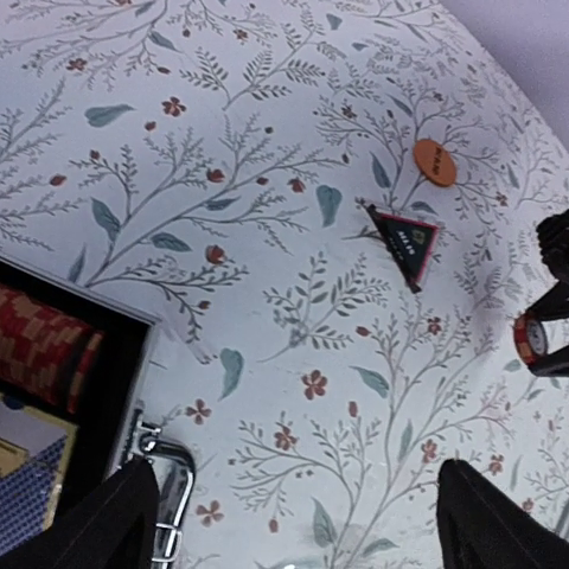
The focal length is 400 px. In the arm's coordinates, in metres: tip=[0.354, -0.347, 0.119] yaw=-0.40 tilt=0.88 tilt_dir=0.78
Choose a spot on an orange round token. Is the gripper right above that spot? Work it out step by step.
Orange round token: at (434, 160)
Where the gripper would land: (204, 451)
Error right in the image ≈ 0.181 m
Error up in the image ≈ 0.229 m
Image right, in the arm's axes = (cos(yaw), sin(yaw)) = (cos(-0.40), sin(-0.40)) = (0.921, -0.389)
Image up, in the arm's axes = (-sin(yaw), cos(yaw)) = (0.389, 0.921)
Move = error right × image right + error up × image up = 0.181 × (0.921, -0.389) + 0.229 × (0.389, 0.921) = (0.256, 0.141) m
Target = tip + move = (0.354, -0.347) + (0.256, 0.141) = (0.610, -0.206) m
Distance to move = √(0.256² + 0.141²) = 0.292 m
Lined up (within 0.02 m)? 0.292 ≥ 0.02, so no
